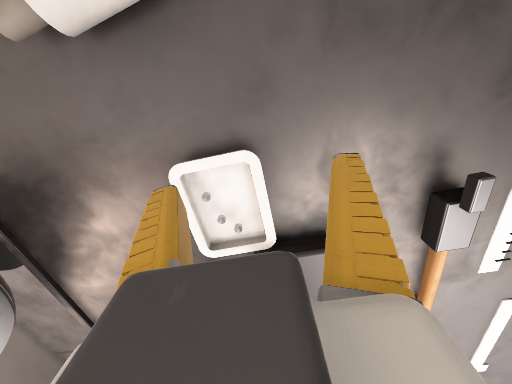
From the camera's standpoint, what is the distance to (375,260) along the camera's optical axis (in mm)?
66

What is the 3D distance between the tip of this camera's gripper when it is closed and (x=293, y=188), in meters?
0.14

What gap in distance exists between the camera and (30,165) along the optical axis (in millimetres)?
284

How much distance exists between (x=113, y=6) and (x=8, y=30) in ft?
0.32

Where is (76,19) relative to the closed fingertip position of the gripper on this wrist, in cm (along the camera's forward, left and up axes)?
(1.3, 15.7, 14.6)

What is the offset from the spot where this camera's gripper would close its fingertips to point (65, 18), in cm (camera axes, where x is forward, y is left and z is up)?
(1.0, 16.3, 14.4)

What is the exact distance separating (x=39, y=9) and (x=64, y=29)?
0.059 ft

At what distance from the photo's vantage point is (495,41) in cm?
22.5

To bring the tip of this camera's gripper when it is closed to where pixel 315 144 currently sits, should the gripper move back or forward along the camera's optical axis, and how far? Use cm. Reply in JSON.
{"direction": "forward", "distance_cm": 10.5}

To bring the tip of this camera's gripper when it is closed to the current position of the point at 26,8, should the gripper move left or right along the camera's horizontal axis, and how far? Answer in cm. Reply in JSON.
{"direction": "left", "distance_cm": 19.6}

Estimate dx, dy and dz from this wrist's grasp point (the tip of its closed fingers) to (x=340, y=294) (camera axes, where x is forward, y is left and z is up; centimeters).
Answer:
(-11.2, -2.4, -3.4)

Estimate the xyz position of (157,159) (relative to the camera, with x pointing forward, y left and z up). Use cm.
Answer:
(28.1, 13.3, 4.4)

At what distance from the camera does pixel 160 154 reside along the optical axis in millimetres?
278

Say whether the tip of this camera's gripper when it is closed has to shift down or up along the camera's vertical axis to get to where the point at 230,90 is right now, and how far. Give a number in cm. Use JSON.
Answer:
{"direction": "up", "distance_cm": 11.4}

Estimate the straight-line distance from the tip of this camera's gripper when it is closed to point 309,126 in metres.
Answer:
0.14

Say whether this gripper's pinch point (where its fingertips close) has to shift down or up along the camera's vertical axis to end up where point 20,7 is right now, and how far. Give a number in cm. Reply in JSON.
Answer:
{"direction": "up", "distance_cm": 15.2}

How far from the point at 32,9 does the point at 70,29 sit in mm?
27

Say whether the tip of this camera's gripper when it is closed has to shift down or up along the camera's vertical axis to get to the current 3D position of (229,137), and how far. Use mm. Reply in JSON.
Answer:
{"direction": "up", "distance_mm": 65}

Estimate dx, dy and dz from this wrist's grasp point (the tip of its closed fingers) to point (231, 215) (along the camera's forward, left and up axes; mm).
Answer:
(151, 37, -42)

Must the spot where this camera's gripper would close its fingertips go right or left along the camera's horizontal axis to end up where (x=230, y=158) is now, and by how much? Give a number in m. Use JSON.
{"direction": "left", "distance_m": 0.032}
